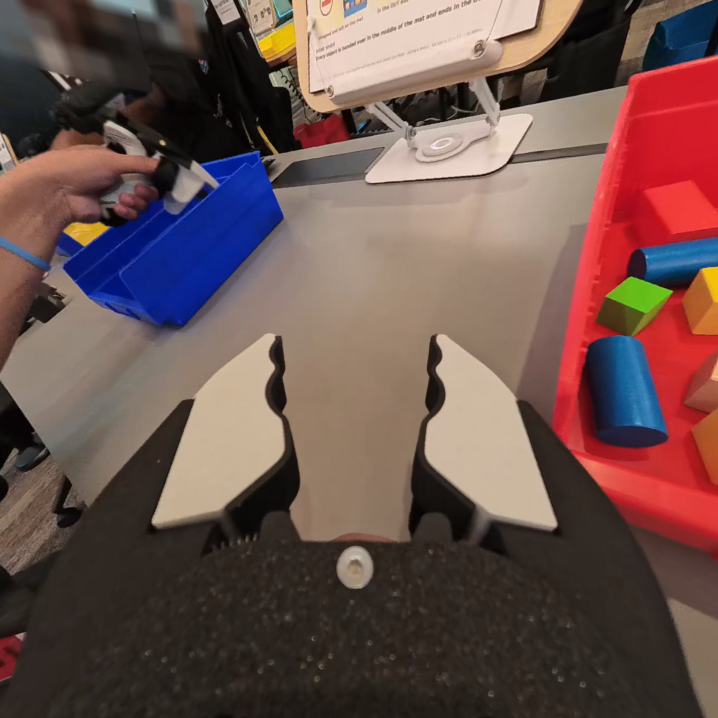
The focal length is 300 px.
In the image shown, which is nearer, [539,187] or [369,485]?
[369,485]

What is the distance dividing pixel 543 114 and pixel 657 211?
0.33 m

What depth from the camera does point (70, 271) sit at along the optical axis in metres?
0.47

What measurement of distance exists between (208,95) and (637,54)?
2.58 m

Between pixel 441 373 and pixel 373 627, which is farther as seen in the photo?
pixel 441 373

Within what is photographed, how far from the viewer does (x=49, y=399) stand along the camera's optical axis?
43.8 centimetres

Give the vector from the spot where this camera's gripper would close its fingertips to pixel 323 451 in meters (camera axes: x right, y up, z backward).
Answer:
(-0.028, -0.084, -0.099)

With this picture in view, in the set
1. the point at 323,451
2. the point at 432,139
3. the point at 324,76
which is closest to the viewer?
the point at 323,451

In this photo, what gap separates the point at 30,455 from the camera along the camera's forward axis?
1.49 m

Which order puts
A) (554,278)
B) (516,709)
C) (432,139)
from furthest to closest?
(432,139) → (554,278) → (516,709)

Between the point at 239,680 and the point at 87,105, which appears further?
the point at 87,105

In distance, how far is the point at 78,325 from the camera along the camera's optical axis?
1.856 feet

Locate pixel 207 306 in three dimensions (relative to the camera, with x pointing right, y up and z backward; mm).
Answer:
(-225, 78, -447)

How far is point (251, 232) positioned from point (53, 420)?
14.97 inches

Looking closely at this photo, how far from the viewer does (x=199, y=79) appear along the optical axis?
3.518ft

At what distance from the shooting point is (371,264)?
370 millimetres

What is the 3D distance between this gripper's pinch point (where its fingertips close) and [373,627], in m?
0.11

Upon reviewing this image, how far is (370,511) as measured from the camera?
20.4cm

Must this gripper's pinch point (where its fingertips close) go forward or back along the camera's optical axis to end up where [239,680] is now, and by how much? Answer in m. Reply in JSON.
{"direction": "back", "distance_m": 0.105}

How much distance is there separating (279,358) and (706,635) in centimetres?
21.7

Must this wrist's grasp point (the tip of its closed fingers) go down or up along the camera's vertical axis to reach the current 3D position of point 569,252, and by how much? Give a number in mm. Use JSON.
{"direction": "up", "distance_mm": 88}

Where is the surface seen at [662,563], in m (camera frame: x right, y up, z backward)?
(0.147, -0.099, -0.146)

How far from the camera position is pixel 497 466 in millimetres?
70

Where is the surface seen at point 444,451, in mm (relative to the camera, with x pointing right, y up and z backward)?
(21, -23, -74)

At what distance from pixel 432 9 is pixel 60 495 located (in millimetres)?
1724

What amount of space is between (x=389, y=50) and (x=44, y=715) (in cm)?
50.9

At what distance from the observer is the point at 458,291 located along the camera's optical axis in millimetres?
296
